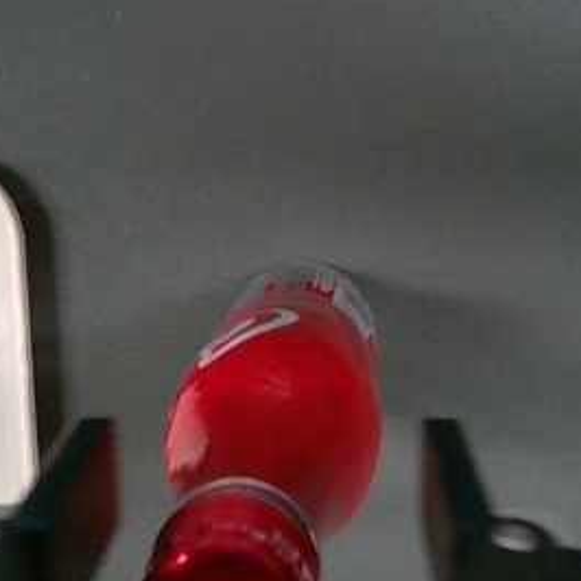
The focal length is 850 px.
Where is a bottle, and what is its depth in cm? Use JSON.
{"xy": [271, 440], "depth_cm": 16.1}
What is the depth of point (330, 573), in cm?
30.4
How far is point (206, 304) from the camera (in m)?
0.303
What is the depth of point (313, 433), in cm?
16.6
